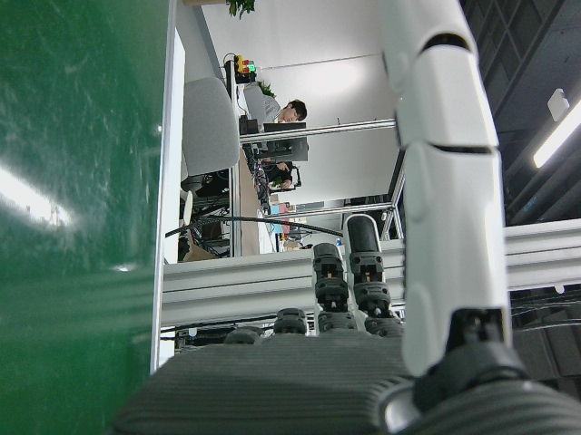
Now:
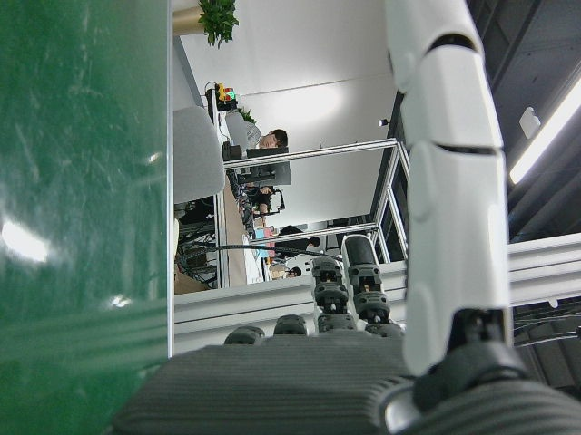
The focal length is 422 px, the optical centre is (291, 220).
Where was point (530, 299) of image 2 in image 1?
[537, 283]
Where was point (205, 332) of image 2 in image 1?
[202, 301]
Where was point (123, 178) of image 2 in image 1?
[111, 140]
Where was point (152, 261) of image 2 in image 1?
[141, 227]
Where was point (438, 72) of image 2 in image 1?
moved
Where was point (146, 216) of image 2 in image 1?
[136, 181]
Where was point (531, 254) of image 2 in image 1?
[539, 237]
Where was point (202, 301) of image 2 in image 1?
[201, 271]
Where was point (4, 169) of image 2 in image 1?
out of view
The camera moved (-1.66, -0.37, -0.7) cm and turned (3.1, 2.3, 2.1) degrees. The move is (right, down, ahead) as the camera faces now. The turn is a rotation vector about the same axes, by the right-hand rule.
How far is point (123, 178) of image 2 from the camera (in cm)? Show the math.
Match in image 1: (111, 140)
Lens distortion: small
Without the rotation = (111, 140) rotated by (-3.1, -2.3, -2.1) degrees = (90, 169)
Disparity in x = 90 - 123 = -33 px
Pixels from centre = 90 - 291 = -201 px
Depth = (focal length × move right - pixels from centre × move ahead) / disparity = (422 × (-1.66) - (-201) × (-0.7)) / (-33) = (-700.52 - 140.7) / (-33) = -841.22 / (-33) = 25.5 cm
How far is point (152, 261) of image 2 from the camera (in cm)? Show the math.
Match in image 1: (141, 227)
Lens distortion: small
Without the rotation = (141, 227) rotated by (-3.1, -2.3, -2.1) degrees = (122, 256)
Disparity in x = 122 - 152 = -30 px
Pixels from centre = 122 - 291 = -169 px
Depth = (focal length × move right - pixels from centre × move ahead) / disparity = (422 × (-1.66) - (-169) × (-0.7)) / (-30) = (-700.52 - 118.3) / (-30) = -818.82 / (-30) = 27.3 cm
